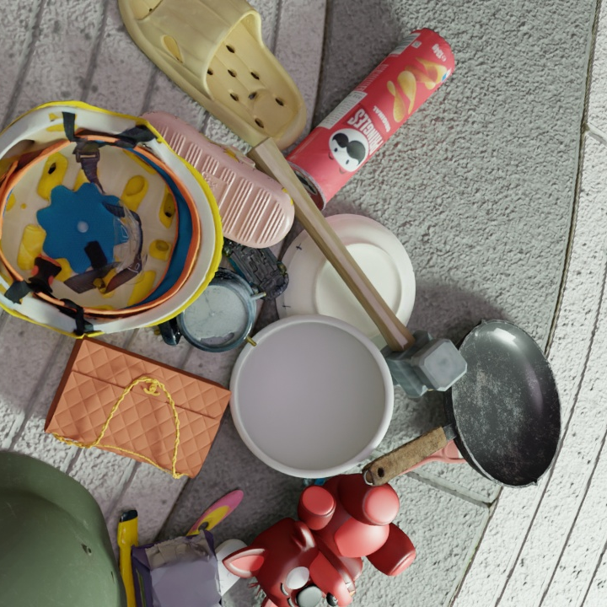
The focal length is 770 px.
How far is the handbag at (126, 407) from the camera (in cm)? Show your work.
Edge pixels: (59, 384), (214, 438)
Actual size ≈ 17.5 cm
Size in the image = √((214 − 59)² + (438 − 384)²) = 164 px
Depth = focal length × actual size ÷ size in the image = 770 × 17.5 ÷ 164 = 82.2 cm
